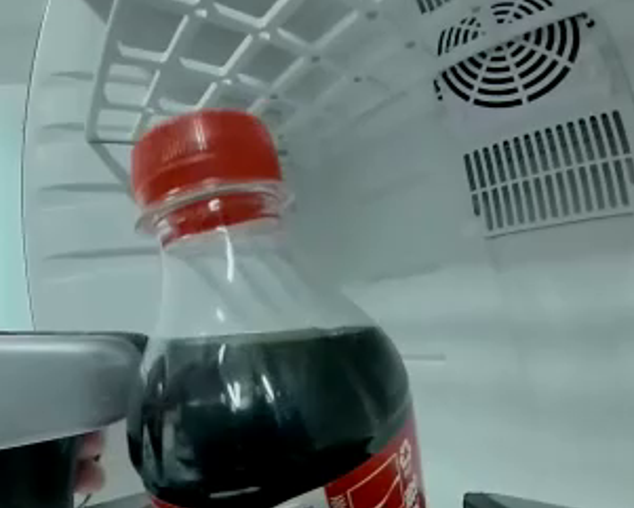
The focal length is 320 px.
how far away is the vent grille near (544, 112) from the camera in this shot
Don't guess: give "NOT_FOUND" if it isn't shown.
14.6 centimeters.
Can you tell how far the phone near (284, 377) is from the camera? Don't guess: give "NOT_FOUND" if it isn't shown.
NOT_FOUND
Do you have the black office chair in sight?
No.
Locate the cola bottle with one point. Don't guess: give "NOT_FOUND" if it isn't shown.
(279, 471)
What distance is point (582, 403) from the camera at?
12.6 centimeters.
